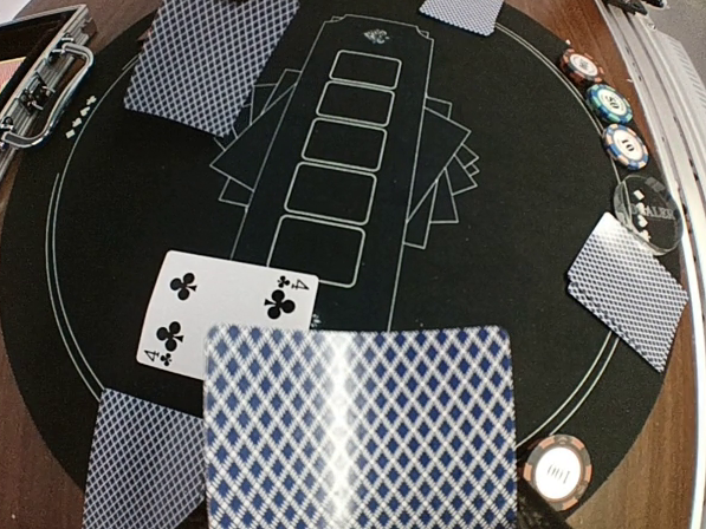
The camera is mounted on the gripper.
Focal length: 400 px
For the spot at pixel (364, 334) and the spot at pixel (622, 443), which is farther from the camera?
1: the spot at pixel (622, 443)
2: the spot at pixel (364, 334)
1: the spot at pixel (622, 443)
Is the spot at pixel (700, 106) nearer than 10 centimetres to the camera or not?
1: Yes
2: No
2: No
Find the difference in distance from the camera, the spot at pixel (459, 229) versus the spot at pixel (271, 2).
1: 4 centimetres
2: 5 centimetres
2: 5 centimetres
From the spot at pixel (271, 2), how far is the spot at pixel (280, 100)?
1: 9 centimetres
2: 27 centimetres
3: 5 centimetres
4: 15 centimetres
1: 9 centimetres
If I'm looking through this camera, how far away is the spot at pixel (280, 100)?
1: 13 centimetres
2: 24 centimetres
2: 24 centimetres
